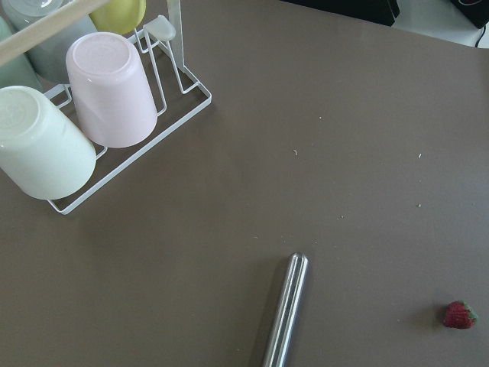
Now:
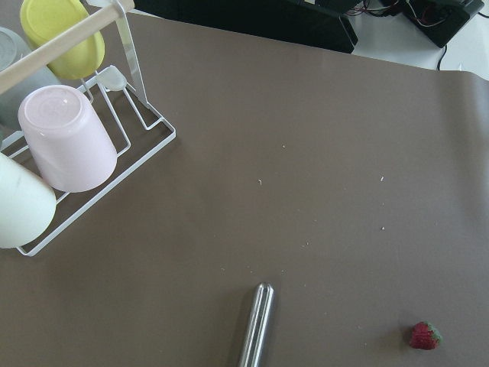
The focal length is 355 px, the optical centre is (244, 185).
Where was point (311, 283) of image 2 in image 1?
[345, 256]
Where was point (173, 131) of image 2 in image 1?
[208, 97]
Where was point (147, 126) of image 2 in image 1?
[184, 90]
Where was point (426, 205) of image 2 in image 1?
[464, 184]
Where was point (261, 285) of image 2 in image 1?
[295, 255]
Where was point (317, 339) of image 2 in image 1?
[349, 312]
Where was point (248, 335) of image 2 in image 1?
[281, 304]
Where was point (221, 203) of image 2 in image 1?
[256, 172]
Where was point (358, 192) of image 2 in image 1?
[395, 167]
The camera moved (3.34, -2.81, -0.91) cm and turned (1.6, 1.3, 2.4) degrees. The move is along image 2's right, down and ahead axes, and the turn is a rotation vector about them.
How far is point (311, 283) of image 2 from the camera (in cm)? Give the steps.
Same point in image 1: (345, 256)
Lens distortion: small
With the camera's turn undone = (345, 256) rotated by (-1.6, -1.3, -2.4) degrees = (340, 262)
Parallax in x = 340 - 311 = 29 px
Pixels from centre = 340 - 244 = 96 px
Depth = (focal length * move right - pixels from centre * move ahead) / parallax = (355 * 3.34 - 96 * (-0.91)) / 29 = (1185.7 - (-87.36)) / 29 = 1273.06 / 29 = 43.9 cm
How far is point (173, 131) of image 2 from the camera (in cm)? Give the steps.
Same point in image 1: (208, 97)
Lens distortion: small
With the camera's turn undone = (208, 97) rotated by (-1.6, -1.3, -2.4) degrees = (197, 109)
Parallax in x = 197 - 173 = 24 px
Pixels from centre = 197 - 244 = -47 px
Depth = (focal length * move right - pixels from centre * move ahead) / parallax = (355 * 3.34 - (-47) * (-0.91)) / 24 = (1185.7 - 42.77) / 24 = 1142.93 / 24 = 47.6 cm
